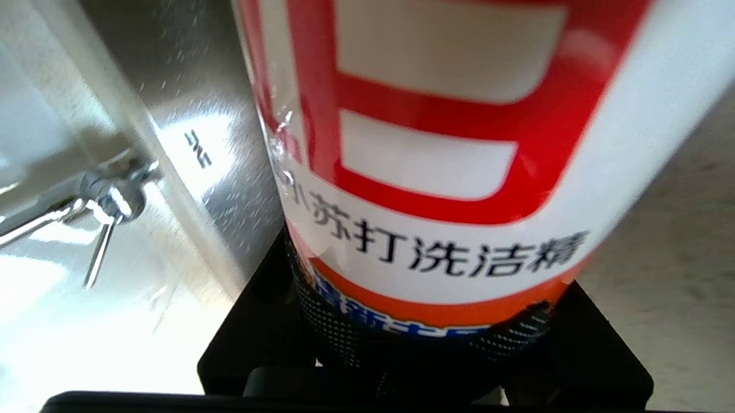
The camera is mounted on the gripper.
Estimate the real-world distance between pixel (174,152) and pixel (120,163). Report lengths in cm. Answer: Roughly 5.5 cm
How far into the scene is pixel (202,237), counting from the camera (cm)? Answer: Roughly 47.9 cm
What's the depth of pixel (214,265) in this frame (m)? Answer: Roughly 0.513 m
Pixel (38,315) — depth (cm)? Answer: Roughly 45.4 cm
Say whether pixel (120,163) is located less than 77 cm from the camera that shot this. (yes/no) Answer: Yes
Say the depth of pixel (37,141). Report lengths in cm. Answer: Roughly 41.0 cm
